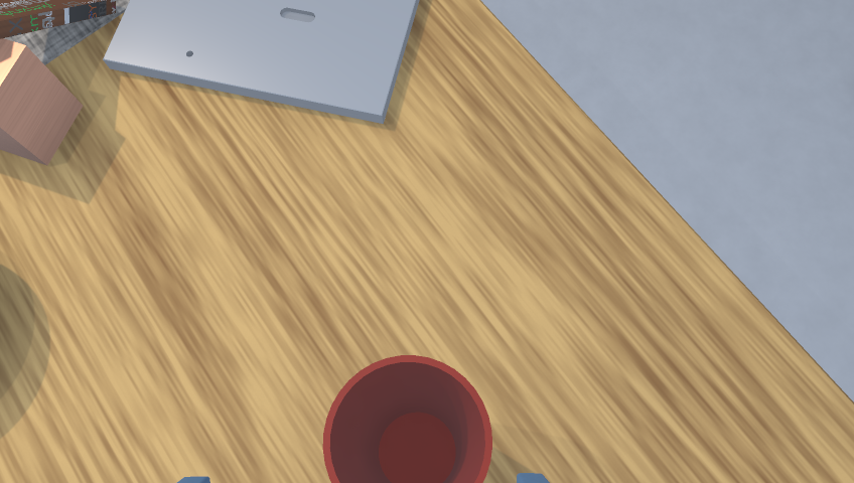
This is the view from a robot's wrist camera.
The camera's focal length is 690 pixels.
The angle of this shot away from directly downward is 20°.
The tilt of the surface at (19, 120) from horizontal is 90°.
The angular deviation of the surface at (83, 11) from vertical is 0°.
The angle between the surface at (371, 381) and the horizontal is 84°.
